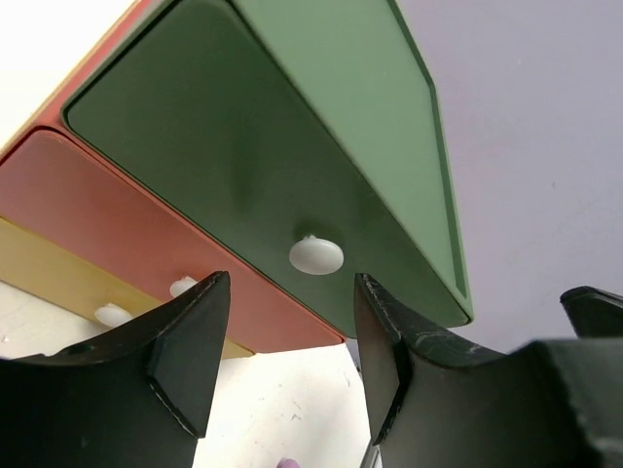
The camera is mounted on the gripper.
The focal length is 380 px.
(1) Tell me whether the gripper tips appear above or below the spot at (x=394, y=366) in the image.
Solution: above
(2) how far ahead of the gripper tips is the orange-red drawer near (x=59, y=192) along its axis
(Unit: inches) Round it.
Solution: 1 in
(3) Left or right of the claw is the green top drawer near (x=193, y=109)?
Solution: left
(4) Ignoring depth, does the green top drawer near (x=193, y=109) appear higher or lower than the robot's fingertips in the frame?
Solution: higher
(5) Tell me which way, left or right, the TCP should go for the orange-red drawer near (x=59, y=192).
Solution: left
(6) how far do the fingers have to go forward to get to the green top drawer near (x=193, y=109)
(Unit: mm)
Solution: 15 mm
